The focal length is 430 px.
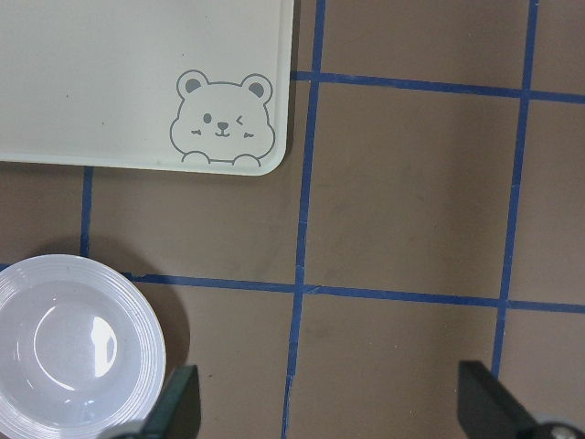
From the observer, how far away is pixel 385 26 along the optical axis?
470 mm

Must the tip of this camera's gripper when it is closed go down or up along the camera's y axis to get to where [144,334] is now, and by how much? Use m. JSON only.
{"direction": "down", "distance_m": 0.066}

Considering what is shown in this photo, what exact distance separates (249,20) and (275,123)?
0.114 m

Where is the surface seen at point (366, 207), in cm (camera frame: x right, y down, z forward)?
(8.2, -1.4, 48.4)

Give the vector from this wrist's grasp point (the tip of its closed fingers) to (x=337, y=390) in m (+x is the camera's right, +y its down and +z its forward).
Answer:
(0.039, 0.144, 0.339)

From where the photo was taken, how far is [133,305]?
456mm

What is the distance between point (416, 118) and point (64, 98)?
0.391 metres

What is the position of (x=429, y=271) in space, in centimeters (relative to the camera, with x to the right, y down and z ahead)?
(15.5, 6.0, 49.1)

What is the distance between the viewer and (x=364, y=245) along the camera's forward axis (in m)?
0.488

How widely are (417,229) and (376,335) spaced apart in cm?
13.2

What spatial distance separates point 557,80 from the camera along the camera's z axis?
18.75 inches

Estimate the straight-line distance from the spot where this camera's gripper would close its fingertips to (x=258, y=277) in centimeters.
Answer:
33.2

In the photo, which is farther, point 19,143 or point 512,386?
point 512,386

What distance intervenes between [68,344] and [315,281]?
0.954 ft

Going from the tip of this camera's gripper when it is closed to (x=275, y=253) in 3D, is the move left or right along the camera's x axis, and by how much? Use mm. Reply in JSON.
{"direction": "left", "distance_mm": 33}

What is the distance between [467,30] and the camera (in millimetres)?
471

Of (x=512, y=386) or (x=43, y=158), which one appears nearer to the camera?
(x=43, y=158)

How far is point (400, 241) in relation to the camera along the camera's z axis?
488mm

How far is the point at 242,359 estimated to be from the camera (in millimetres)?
495

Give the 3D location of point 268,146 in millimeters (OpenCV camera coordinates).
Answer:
(-29, -81, 476)

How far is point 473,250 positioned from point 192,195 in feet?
1.073

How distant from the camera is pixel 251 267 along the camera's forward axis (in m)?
0.487

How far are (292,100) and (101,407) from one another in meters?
0.408

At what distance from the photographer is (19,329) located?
1.549 feet
